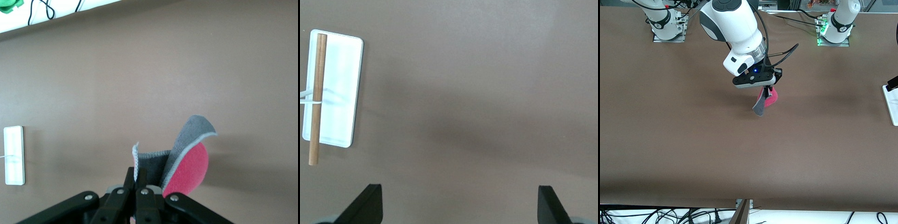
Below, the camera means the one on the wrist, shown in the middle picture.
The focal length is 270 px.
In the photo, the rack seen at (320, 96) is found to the left of the gripper.
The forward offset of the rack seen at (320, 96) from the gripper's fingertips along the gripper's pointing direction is 28.5 centimetres.
